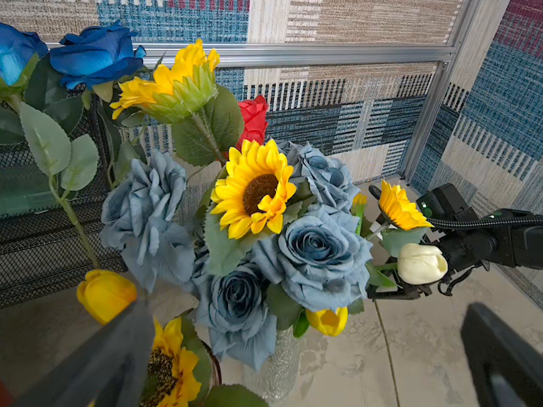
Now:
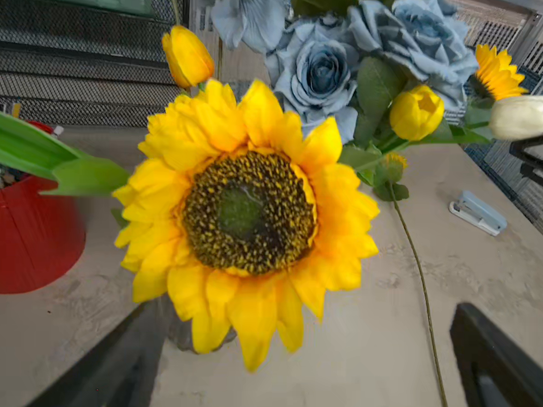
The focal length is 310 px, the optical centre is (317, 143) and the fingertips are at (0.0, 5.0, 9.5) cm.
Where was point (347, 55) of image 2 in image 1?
[255, 279]
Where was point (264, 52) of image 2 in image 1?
[179, 284]
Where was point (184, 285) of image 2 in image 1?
out of view
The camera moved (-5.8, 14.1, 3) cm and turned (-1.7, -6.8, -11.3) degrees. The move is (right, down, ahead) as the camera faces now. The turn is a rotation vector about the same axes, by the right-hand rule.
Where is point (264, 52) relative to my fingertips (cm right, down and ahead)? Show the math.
In image 1: (179, 284)
Lens distortion: small, but non-square pixels can throw off triangulation
Estimated depth ~ 23.2 cm
Right of the camera ~ -3.9 cm
Down from the camera ~ -6.4 cm
Offset = (right, down, depth) - fingertips = (-3.9, -6.4, 23.2) - (0.0, 5.0, 9.5) = (-3.9, -11.4, 13.7) cm
Is that point where the fingertips would close? no
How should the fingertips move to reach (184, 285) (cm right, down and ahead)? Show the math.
In image 1: out of view, so can't triangulate
Estimated depth ~ 11.7 cm
Right of the camera ~ -5.0 cm
Down from the camera ~ 5.0 cm
Offset = (right, down, depth) - fingertips = (-5.0, 5.0, 11.7) - (0.0, 5.0, 9.5) = (-5.0, 0.0, 2.2) cm
Is that point where the fingertips would close? no
